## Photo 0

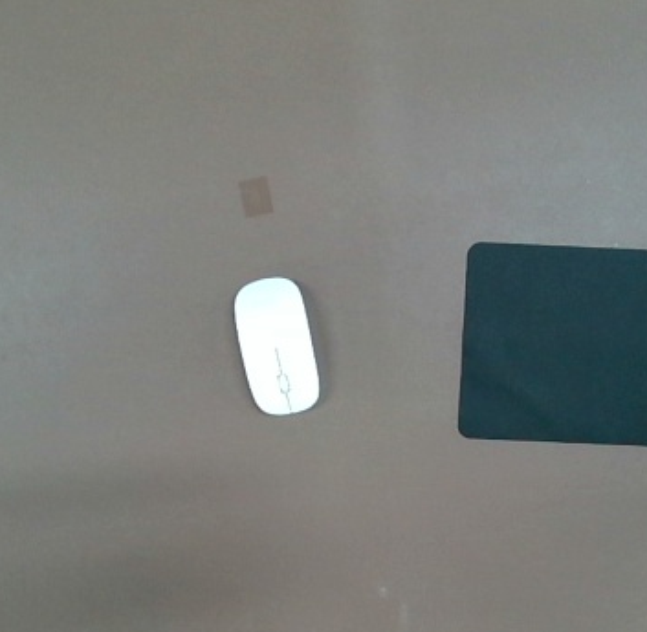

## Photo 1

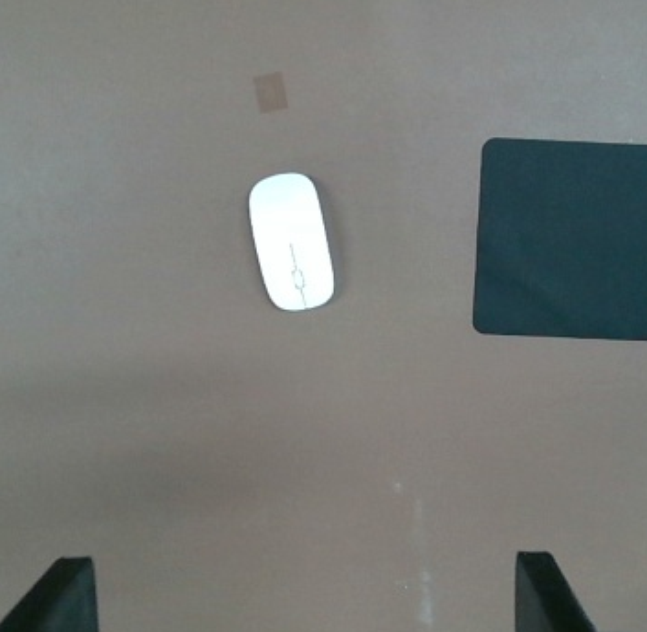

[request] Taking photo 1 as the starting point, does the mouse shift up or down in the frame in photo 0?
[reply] down
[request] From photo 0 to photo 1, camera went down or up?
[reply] down
